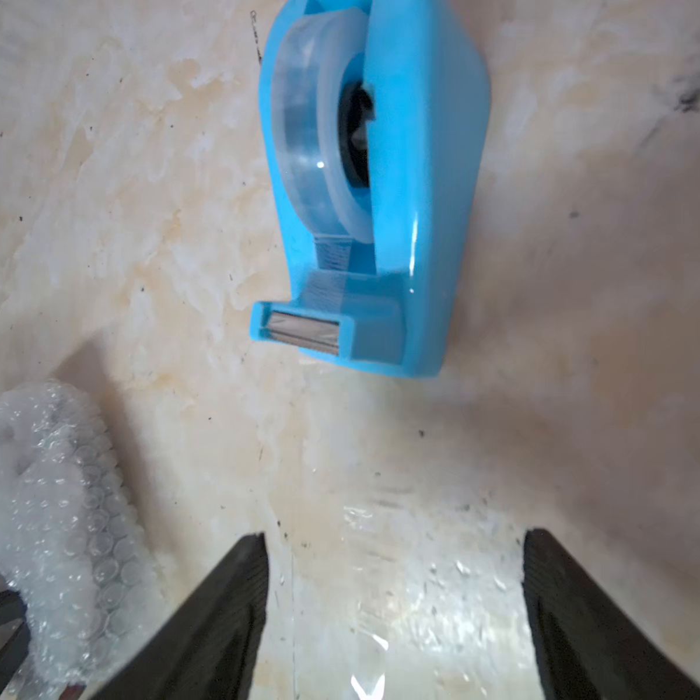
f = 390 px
> what's the forward distance to the blue tape dispenser from the fingertips along the approach axis
In cm, please. No need to be exact. Write numbers in words.
Five centimetres.
> how far up or down should you move the gripper, in its own frame, to line up on the blue tape dispenser? In cm, please. No need to be exact. Write numbers in words.
Up ten centimetres.
> Going 3.1 centimetres along the direction the fingers point: short of the bubble wrap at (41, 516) still?
Yes.
> How big is the sideways gap from the hand to the bubble wrap, and which way? In cm, please. No need to be exact. Write numbers in words.
Left seventeen centimetres.
